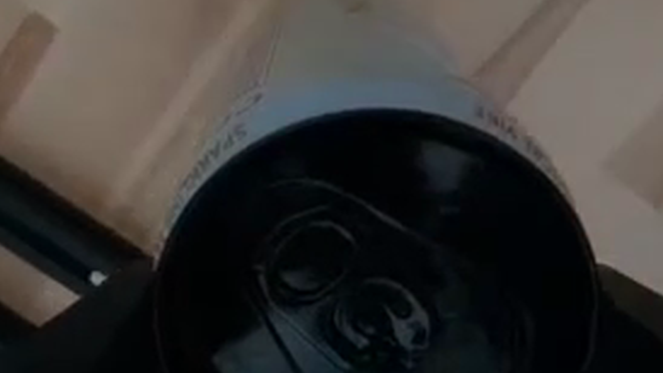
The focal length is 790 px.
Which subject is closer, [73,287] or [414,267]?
[414,267]

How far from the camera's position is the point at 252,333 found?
92 millimetres

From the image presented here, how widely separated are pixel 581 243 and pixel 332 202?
28mm

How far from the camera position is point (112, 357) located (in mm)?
75

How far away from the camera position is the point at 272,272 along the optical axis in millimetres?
91

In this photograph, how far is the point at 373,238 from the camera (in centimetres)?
8.9

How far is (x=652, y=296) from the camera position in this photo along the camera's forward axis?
9.6 cm

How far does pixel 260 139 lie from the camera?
0.281 ft

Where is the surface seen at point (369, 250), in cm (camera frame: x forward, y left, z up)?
(9.0, -0.4, -0.7)

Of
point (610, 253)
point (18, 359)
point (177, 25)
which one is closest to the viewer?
point (18, 359)

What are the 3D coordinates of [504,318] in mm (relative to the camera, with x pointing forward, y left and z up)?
(90, -20, -15)

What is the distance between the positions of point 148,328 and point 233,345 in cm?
1.1

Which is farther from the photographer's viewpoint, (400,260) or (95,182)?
(95,182)

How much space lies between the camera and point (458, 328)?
0.091 meters

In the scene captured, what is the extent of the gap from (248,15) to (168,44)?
0.029m

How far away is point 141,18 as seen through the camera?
0.264 meters

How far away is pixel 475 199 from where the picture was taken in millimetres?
88

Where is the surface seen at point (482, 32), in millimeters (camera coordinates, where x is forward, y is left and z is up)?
(261, -50, 51)

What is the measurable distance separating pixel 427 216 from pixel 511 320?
16 mm

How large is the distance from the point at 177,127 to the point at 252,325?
0.192 meters

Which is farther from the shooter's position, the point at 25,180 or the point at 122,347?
the point at 25,180

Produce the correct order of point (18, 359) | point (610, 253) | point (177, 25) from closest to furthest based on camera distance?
point (18, 359), point (177, 25), point (610, 253)
